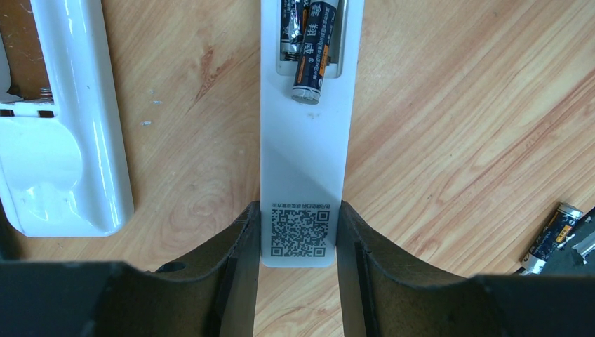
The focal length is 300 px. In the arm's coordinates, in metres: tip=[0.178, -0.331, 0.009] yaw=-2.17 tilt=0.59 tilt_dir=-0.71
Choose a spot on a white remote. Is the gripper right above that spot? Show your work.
White remote: pixel (303, 154)
Where the gripper would land: (300, 206)
Offset right in the image ≈ 0.001 m
Offset up in the image ≈ 0.031 m
Image right, in the arm's axes = (cos(yaw), sin(yaw)) = (cos(-2.17), sin(-2.17)) = (-0.564, -0.826)
Image up, in the arm's axes = (-sin(yaw), cos(yaw)) = (0.826, -0.564)
Move = offset right × image right + offset up × image up = 0.001 × (-0.564, -0.826) + 0.031 × (0.826, -0.564) = (0.025, -0.018) m
Target = tip + move = (0.178, -0.331) + (0.025, -0.018) = (0.203, -0.349) m
Length of the move = √(0.025² + (-0.018)²) = 0.031 m
Lined up (within 0.02 m)? 0.031 ≥ 0.02, so no
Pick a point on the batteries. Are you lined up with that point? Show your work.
Batteries: pixel (312, 60)
Where the gripper would land: (300, 206)
Offset right in the image ≈ 0.002 m
Offset up in the image ≈ 0.067 m
Image right, in the arm's axes = (cos(yaw), sin(yaw)) = (cos(-2.17), sin(-2.17)) = (-0.564, -0.826)
Image up, in the arm's axes = (-sin(yaw), cos(yaw)) = (0.826, -0.564)
Move = offset right × image right + offset up × image up = 0.002 × (-0.564, -0.826) + 0.067 × (0.826, -0.564) = (0.054, -0.039) m
Target = tip + move = (0.178, -0.331) + (0.054, -0.039) = (0.232, -0.370) m
Length of the move = √(0.054² + (-0.039)²) = 0.067 m
Lined up (within 0.02 m)? 0.067 ≥ 0.02, so no
